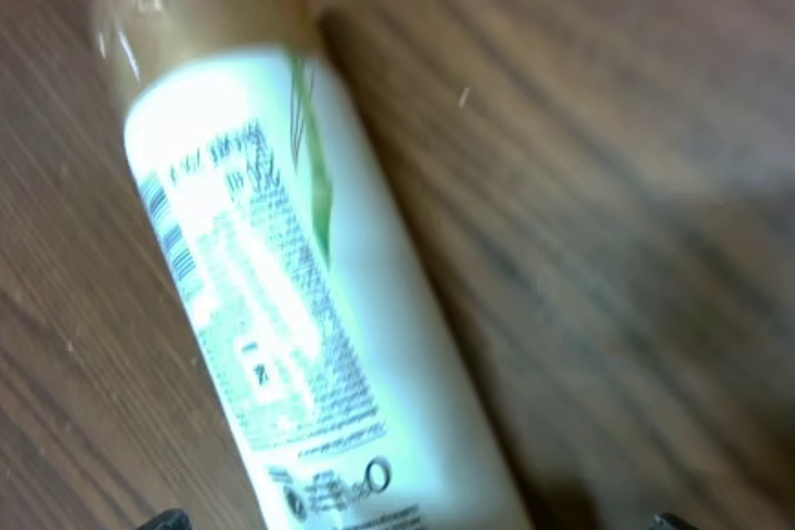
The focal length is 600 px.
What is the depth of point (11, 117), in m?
0.208
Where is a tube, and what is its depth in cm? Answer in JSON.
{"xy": [397, 523], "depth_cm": 10.7}
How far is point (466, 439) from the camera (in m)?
0.115
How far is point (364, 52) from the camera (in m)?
0.147
